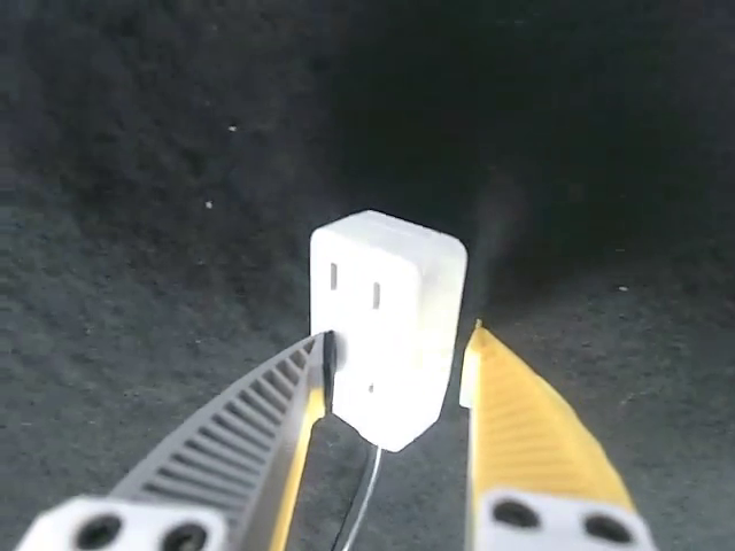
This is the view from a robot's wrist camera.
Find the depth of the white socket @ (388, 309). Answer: About 105 millimeters from the camera.
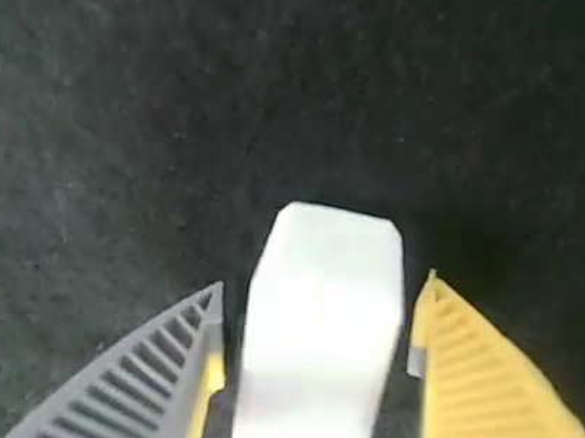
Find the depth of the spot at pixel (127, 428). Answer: About 90 millimeters from the camera.
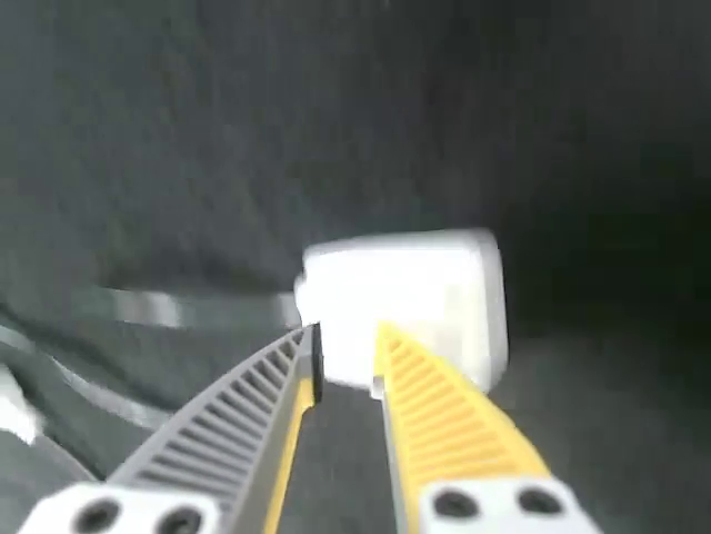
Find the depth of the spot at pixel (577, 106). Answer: About 120 millimeters from the camera.
